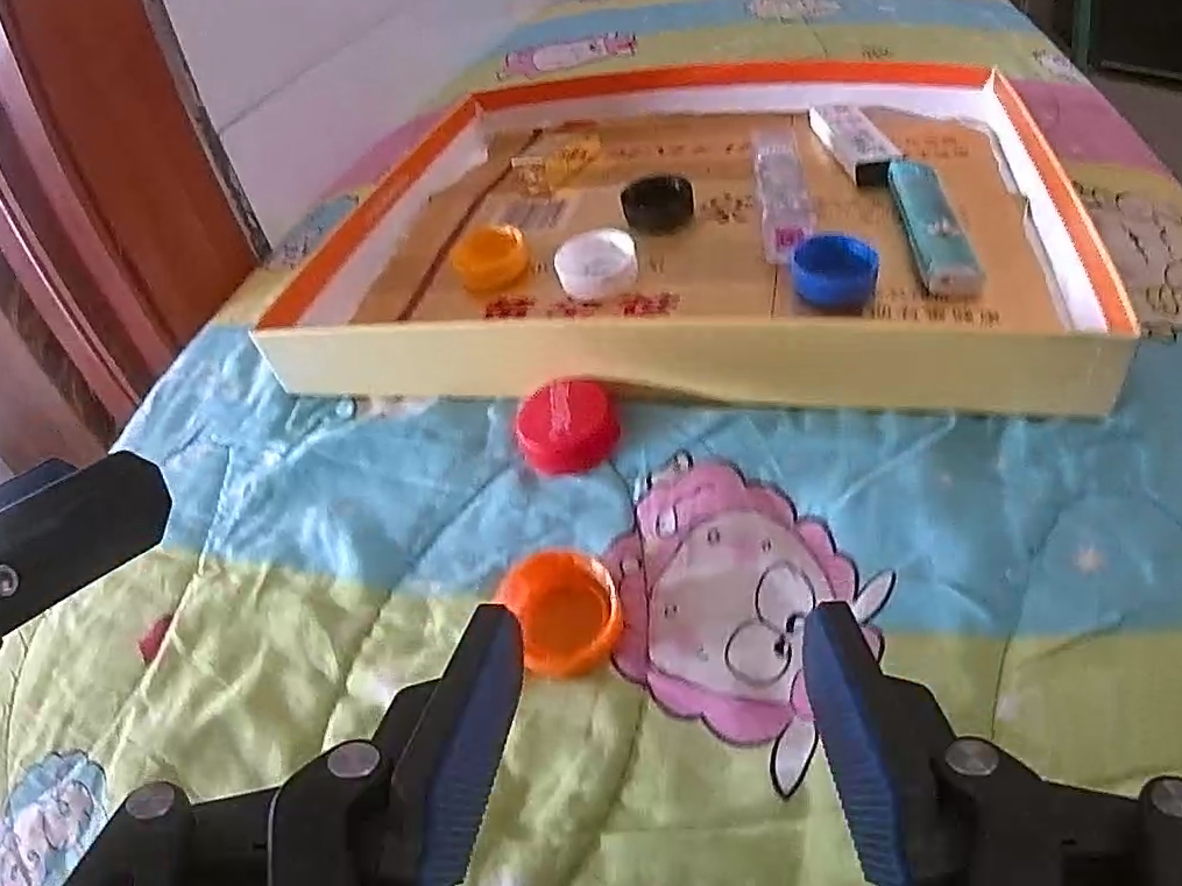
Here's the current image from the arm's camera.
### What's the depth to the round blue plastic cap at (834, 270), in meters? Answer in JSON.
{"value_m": 0.25}

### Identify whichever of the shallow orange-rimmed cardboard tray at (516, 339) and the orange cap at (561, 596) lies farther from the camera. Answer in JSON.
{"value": "shallow orange-rimmed cardboard tray"}

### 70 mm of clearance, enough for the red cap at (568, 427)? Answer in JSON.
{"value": true}

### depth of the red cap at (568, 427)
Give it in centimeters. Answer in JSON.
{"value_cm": 20}

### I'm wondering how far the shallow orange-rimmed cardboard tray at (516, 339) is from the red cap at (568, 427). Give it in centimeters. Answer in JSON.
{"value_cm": 3}

